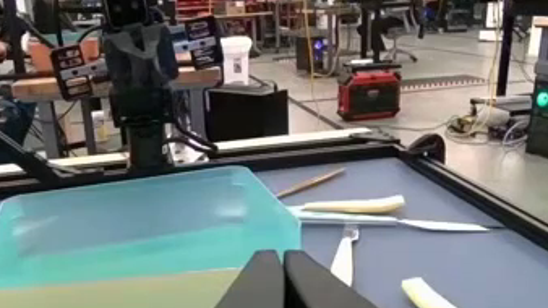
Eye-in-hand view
depth excess of the point at 545,125 over the point at 545,273 ... 2.99 m
estimated 3D distance, the point at 297,4 to the point at 464,94 ... 1.67 m
depth to the point at 477,260 ... 0.47 m
